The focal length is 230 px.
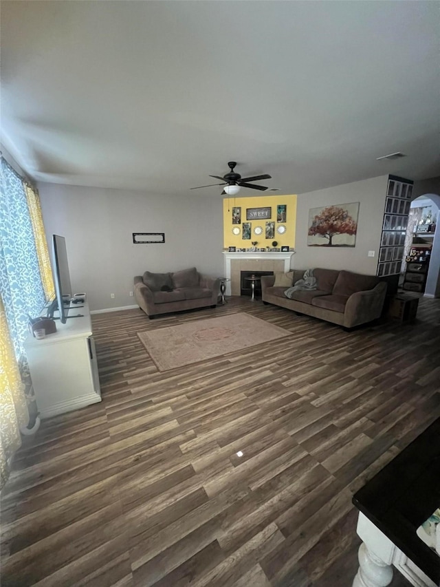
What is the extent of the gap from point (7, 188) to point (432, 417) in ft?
14.8

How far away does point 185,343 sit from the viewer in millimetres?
3441

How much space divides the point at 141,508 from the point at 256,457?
2.55 feet

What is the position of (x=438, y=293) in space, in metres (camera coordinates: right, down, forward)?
(5.41, 0.00, 5.57)

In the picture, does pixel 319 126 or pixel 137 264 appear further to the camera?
pixel 137 264

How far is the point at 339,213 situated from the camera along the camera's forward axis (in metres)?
4.75

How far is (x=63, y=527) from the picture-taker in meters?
1.22

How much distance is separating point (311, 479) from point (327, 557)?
377mm

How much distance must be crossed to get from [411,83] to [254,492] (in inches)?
117

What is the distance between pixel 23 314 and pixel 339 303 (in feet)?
14.2

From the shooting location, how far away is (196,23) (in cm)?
116

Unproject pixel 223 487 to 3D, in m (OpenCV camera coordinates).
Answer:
(0.02, 1.22, 1.42)

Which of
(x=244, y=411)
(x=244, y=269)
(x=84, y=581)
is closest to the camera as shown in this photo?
(x=84, y=581)

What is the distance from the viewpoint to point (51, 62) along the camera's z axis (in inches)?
55.1

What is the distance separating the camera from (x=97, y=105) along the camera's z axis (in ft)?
6.08

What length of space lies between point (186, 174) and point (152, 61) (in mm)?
2381

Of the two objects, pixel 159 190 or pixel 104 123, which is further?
pixel 159 190

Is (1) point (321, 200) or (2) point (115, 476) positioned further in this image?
(1) point (321, 200)

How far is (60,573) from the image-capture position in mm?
1053

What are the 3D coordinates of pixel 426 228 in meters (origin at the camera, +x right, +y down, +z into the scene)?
(6.39, -2.02, 6.98)

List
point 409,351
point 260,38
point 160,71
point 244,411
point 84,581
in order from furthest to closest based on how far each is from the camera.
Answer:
point 409,351, point 244,411, point 160,71, point 260,38, point 84,581

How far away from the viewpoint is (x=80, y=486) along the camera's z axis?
1.44m

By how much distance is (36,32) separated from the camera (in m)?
1.20
